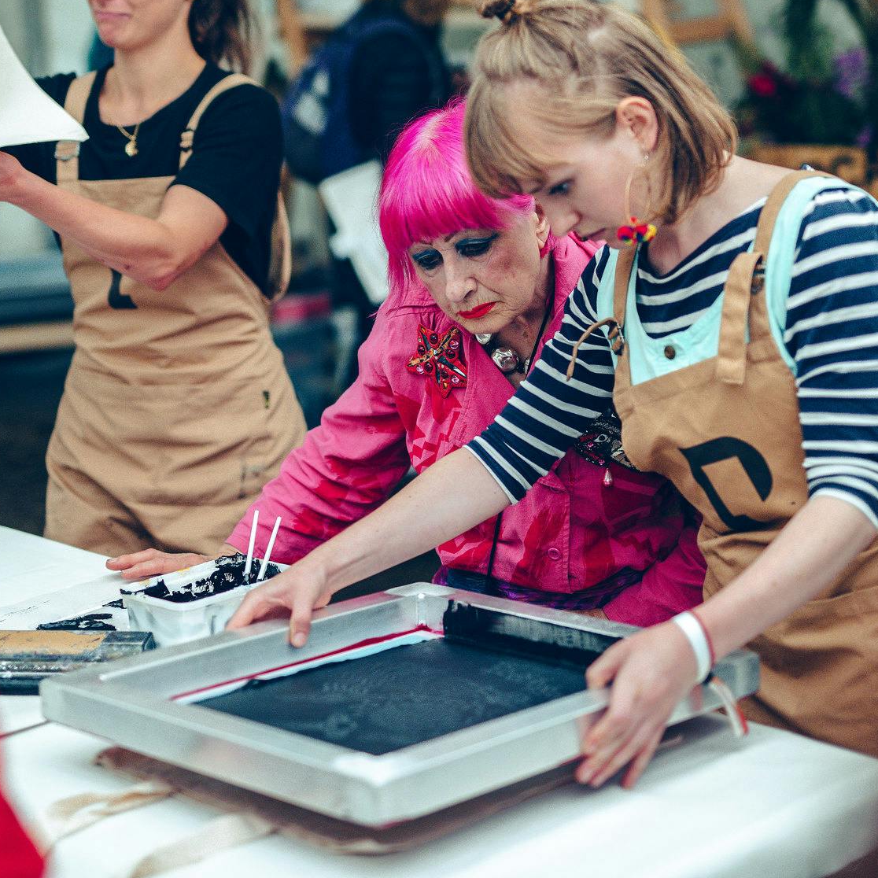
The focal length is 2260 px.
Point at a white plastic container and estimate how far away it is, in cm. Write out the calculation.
Location: (183, 613)
Endpoints: (130, 616), (286, 568)
Size in the image = sqrt((286 - 130)^2 + (616 - 568)^2) = 163 px
Physical size: about 17.3 cm
Distance from the camera = focal length * physical size / size in the image = 2260 * 17.3 / 163 = 239.9 cm
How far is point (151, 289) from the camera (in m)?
3.046
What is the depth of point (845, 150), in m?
4.419
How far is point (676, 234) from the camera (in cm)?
236.2
